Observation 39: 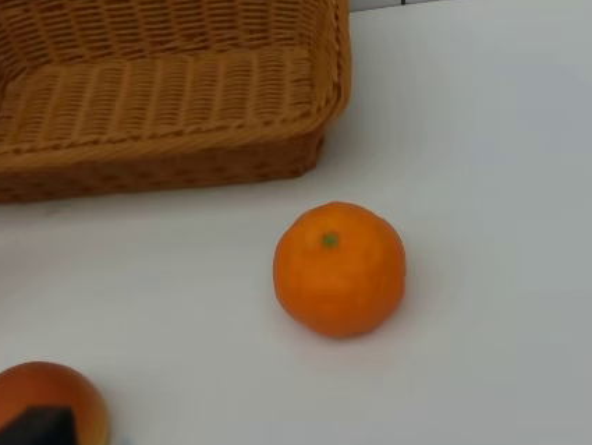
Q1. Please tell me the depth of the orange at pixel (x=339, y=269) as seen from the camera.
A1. Roughly 42.3 centimeters.

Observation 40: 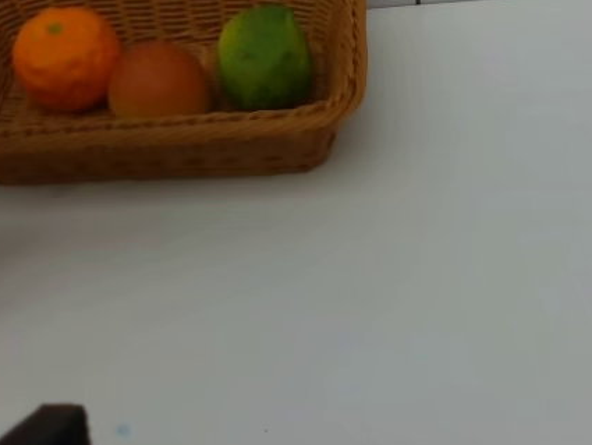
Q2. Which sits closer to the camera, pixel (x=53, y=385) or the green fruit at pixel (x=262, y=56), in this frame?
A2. Pixel (x=53, y=385).

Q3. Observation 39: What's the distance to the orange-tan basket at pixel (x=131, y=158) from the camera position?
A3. Roughly 49.9 centimeters.

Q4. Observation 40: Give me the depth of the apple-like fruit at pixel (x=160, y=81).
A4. Roughly 53.9 centimeters.

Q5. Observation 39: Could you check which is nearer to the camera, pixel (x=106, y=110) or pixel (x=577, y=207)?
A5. Pixel (x=577, y=207).

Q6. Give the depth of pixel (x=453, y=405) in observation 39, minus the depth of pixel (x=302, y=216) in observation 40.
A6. -10.4 centimeters.

